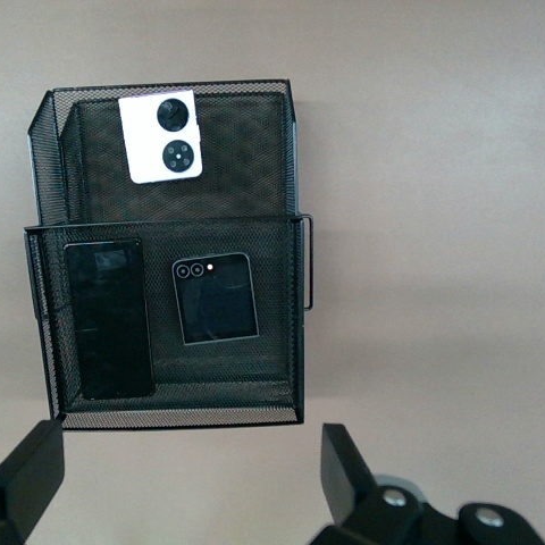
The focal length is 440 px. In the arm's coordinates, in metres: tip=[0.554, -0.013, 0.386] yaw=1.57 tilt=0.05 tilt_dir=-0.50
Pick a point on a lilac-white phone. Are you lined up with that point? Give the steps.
Lilac-white phone: pixel (161, 136)
Going straight down, the gripper lands at: (218, 295)
Error right in the image ≈ -0.056 m
Error up in the image ≈ 0.150 m
Image right, in the arm's axes = (cos(yaw), sin(yaw)) = (cos(1.57), sin(1.57)) = (0.001, 1.000)
Image up, in the arm's axes = (-sin(yaw), cos(yaw)) = (-1.000, 0.001)
Move = error right * image right + error up * image up = -0.056 * (0.001, 1.000) + 0.150 * (-1.000, 0.001) = (-0.150, -0.056) m
Target = tip + move = (0.554, -0.013) + (-0.150, -0.056) = (0.404, -0.069) m
Distance to move = sqrt((-0.150)^2 + (-0.056)^2) = 0.160 m
Lined up (within 0.02 m)? 0.160 >= 0.02, so no
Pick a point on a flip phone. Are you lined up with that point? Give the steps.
Flip phone: pixel (217, 298)
Going straight down, the gripper lands at: (218, 295)
Error right in the image ≈ -0.001 m
Error up in the image ≈ -0.002 m
Image right, in the arm's axes = (cos(yaw), sin(yaw)) = (cos(1.57), sin(1.57)) = (0.001, 1.000)
Image up, in the arm's axes = (-sin(yaw), cos(yaw)) = (-1.000, 0.001)
Move = error right * image right + error up * image up = -0.001 * (0.001, 1.000) + (-0.002) * (-1.000, 0.001) = (0.002, -0.001) m
Target = tip + move = (0.554, -0.013) + (0.002, -0.001) = (0.556, -0.014) m
Distance to move = sqrt(0.002^2 + (-0.001)^2) = 0.002 m
Lined up (within 0.02 m)? 0.002 < 0.02, so yes
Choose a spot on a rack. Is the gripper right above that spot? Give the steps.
Rack: pixel (251, 170)
Going straight down, the gripper lands at: (218, 295)
Error right in the image ≈ 0.036 m
Error up in the image ≈ 0.122 m
Image right, in the arm's axes = (cos(yaw), sin(yaw)) = (cos(1.57), sin(1.57)) = (0.001, 1.000)
Image up, in the arm's axes = (-sin(yaw), cos(yaw)) = (-1.000, 0.001)
Move = error right * image right + error up * image up = 0.036 * (0.001, 1.000) + 0.122 * (-1.000, 0.001) = (-0.122, 0.036) m
Target = tip + move = (0.554, -0.013) + (-0.122, 0.036) = (0.432, 0.023) m
Distance to move = sqrt((-0.122)^2 + 0.036^2) = 0.127 m
Lined up (within 0.02 m)? 0.127 >= 0.02, so no
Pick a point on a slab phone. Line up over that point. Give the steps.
Slab phone: pixel (108, 318)
Going straight down, the gripper lands at: (218, 295)
Error right in the image ≈ -0.106 m
Error up in the image ≈ -0.023 m
Image right, in the arm's axes = (cos(yaw), sin(yaw)) = (cos(1.57), sin(1.57)) = (0.001, 1.000)
Image up, in the arm's axes = (-sin(yaw), cos(yaw)) = (-1.000, 0.001)
Move = error right * image right + error up * image up = -0.106 * (0.001, 1.000) + (-0.023) * (-1.000, 0.001) = (0.023, -0.106) m
Target = tip + move = (0.554, -0.013) + (0.023, -0.106) = (0.577, -0.119) m
Distance to move = sqrt(0.023^2 + (-0.106)^2) = 0.108 m
Lined up to begin with (within 0.02 m)? 0.108 >= 0.02, so no
